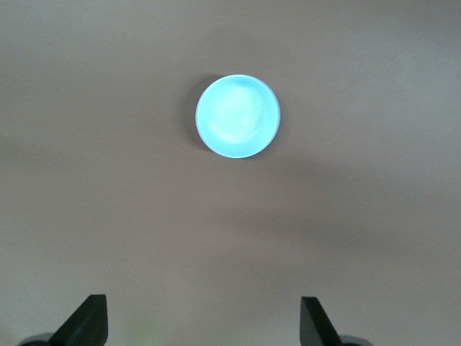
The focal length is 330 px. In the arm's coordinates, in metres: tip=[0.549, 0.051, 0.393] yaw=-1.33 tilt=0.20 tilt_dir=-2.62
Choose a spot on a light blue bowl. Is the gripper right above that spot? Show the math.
Light blue bowl: at (237, 116)
Going straight down, the gripper lands at: (205, 148)
Gap right in the picture ≈ 0.050 m
Gap up in the picture ≈ 0.050 m
Picture right, in the arm's axes = (cos(yaw), sin(yaw)) = (cos(-1.33), sin(-1.33)) = (0.238, -0.971)
Picture up, in the arm's axes = (-sin(yaw), cos(yaw)) = (0.971, 0.238)
Move = gap right × picture right + gap up × picture up = 0.050 × (0.238, -0.971) + 0.050 × (0.971, 0.238) = (0.060, -0.037) m
New position = tip + move = (0.549, 0.051) + (0.060, -0.037) = (0.609, 0.014) m
Distance to move = √(0.060² + (-0.037)²) = 0.070 m
Lined up (within 0.02 m)? 0.070 ≥ 0.02, so no
